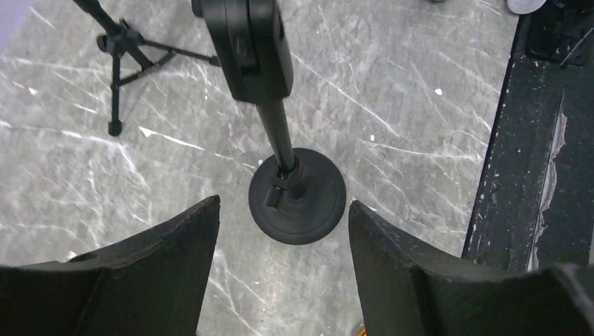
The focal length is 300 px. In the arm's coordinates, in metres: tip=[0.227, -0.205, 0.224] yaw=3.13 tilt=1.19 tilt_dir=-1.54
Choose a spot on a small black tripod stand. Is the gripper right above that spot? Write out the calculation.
Small black tripod stand: at (120, 41)
Where the gripper would land: (308, 237)
Offset right in the picture ≈ -0.210 m
Offset up in the picture ≈ 0.212 m
Picture right, in the arm's axes = (cos(yaw), sin(yaw)) = (cos(3.13), sin(3.13)) = (-1.000, 0.012)
Picture up, in the arm's axes = (-sin(yaw), cos(yaw)) = (-0.012, -1.000)
Move = offset right × picture right + offset up × picture up = -0.210 × (-1.000, 0.012) + 0.212 × (-0.012, -1.000) = (0.207, -0.215) m
New position = tip + move = (0.227, -0.205) + (0.207, -0.215) = (0.434, -0.420) m
Distance to move = √(0.207² + (-0.215)²) = 0.298 m
Lined up (within 0.02 m)? 0.298 ≥ 0.02, so no
